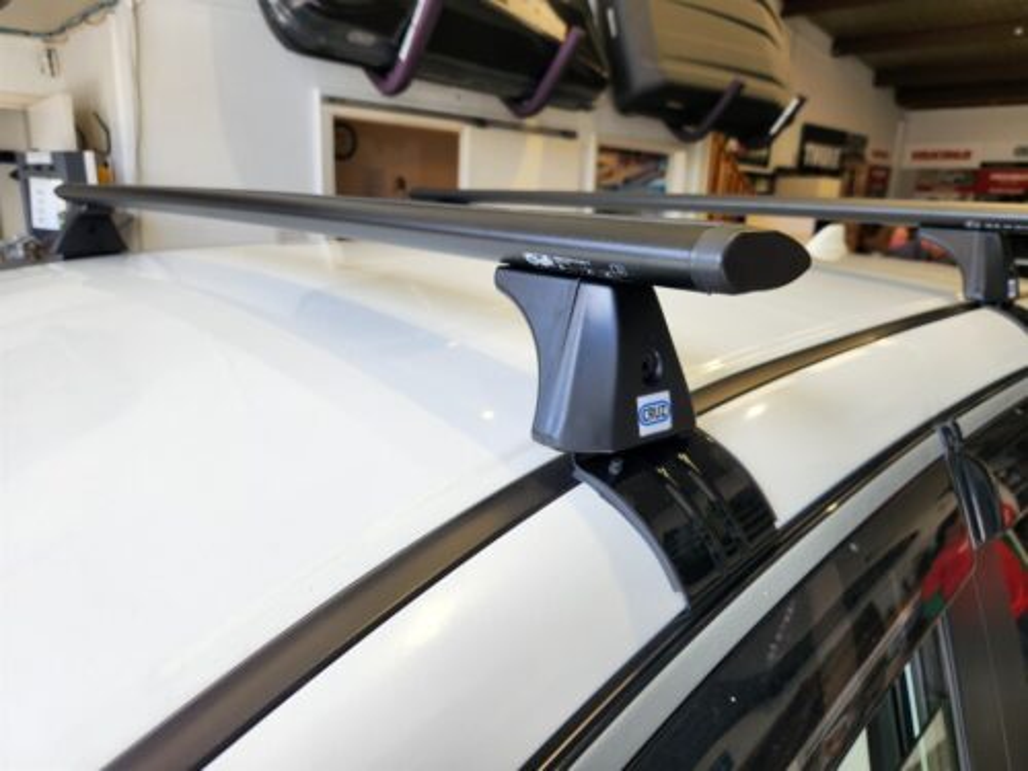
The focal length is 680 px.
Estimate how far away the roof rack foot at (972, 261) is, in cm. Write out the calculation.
Endpoints: (923, 239), (1008, 239)
Actual size: about 10.7 cm
Size in pixels = 1008 - 923 = 85 px
Depth = focal length * actual size / size in pixels = 680 * 10.7 / 85 = 85.6 cm
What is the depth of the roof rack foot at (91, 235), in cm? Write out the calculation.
Endpoints: (54, 248), (128, 248)
Actual size: about 12.2 cm
Size in pixels = 128 - 54 = 74 px
Depth = focal length * actual size / size in pixels = 680 * 12.2 / 74 = 112.1 cm
